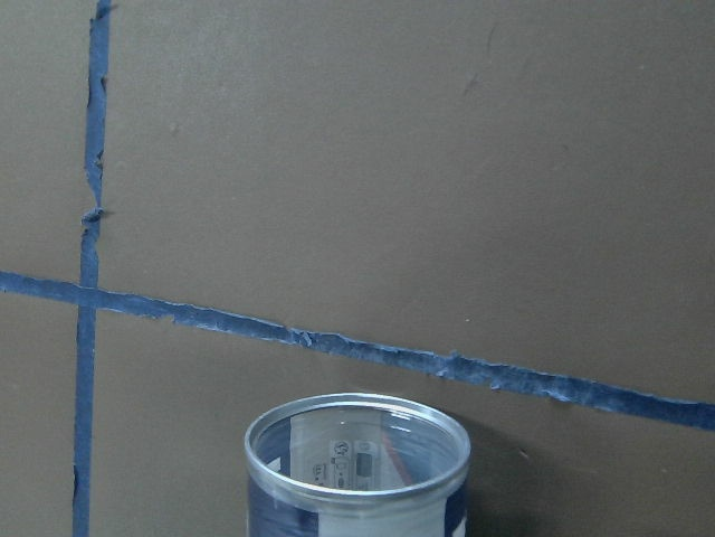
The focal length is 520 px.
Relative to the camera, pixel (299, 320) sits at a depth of 0.219 meters.
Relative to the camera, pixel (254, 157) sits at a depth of 0.217 meters.
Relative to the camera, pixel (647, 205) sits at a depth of 0.180 meters.
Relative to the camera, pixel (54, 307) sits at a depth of 0.252 meters.
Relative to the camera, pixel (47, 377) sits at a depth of 0.258 meters.
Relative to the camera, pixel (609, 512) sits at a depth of 0.194 meters.
